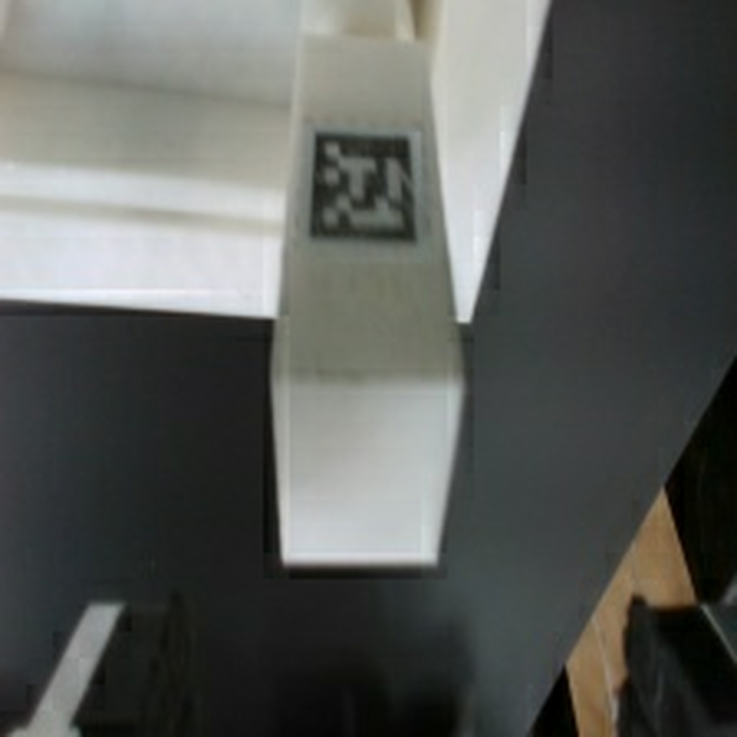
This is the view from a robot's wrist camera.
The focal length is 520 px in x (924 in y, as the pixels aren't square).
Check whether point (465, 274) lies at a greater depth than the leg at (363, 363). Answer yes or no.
Yes
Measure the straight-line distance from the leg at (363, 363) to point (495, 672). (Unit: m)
0.337 metres
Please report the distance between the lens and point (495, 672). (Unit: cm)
38.3 centimetres
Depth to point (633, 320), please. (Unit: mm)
230 millimetres
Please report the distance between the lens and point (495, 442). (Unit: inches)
10.3 inches
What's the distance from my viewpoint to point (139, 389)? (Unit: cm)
22.8 centimetres
